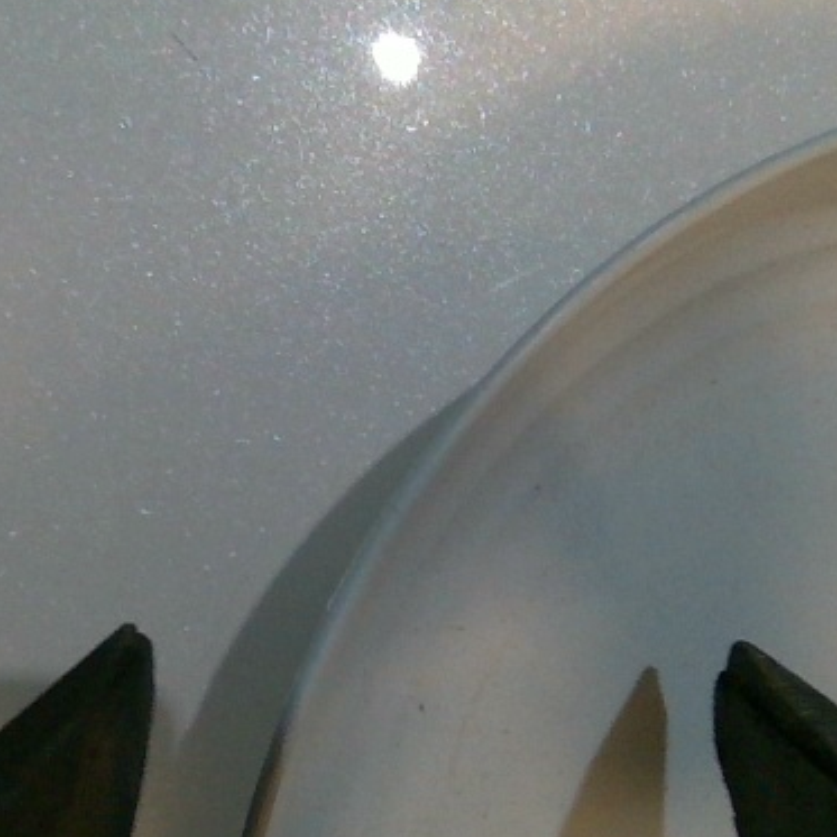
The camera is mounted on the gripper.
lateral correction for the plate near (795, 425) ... right
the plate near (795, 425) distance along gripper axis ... 24 mm
